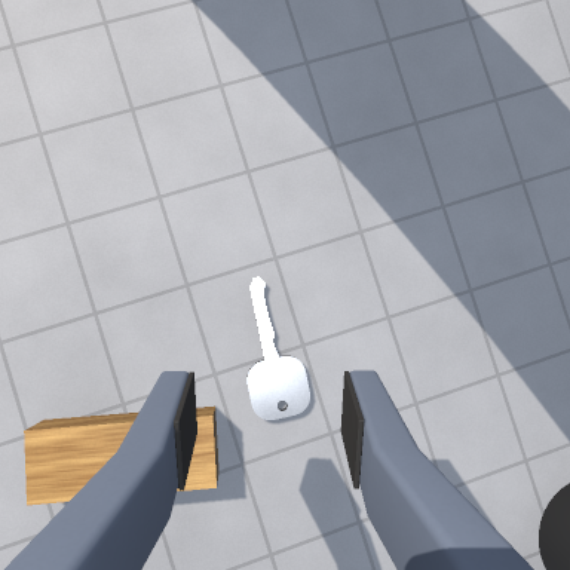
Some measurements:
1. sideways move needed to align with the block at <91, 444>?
left by 6.1 centimeters
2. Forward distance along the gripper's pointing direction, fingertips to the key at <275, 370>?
6.0 centimeters
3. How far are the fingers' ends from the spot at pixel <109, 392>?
8.9 centimeters
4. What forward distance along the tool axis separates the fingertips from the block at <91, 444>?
3.6 centimeters
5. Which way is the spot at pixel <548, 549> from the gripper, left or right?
right
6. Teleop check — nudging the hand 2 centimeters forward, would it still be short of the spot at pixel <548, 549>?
yes
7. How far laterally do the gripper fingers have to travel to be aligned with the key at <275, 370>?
right by 0.2 centimeters
